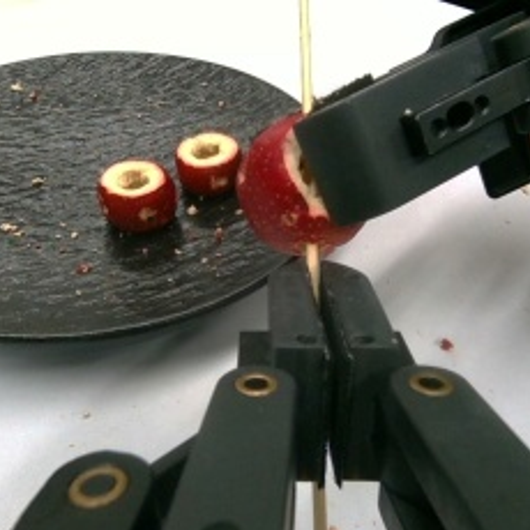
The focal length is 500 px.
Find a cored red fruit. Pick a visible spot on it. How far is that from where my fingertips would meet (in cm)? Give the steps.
Where the fingertips would meet: at (305, 309), depth ≈ 11.4 cm
Cored red fruit: at (134, 187), depth ≈ 20.1 cm
Ahead = object depth - fingertip depth = 20.1 - 11.4 = 8.7 cm
Right of the fingertips ≈ -6.1 cm
Down from the fingertips ≈ -4.3 cm
Straight-line distance = sqrt(ahead^2 + right^2 + down^2) = sqrt(8.7^2 + (-6.1)^2 + (-4.3)^2) = 11.5 cm
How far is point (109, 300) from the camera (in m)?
0.169
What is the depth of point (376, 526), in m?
0.140
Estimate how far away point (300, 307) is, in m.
0.090
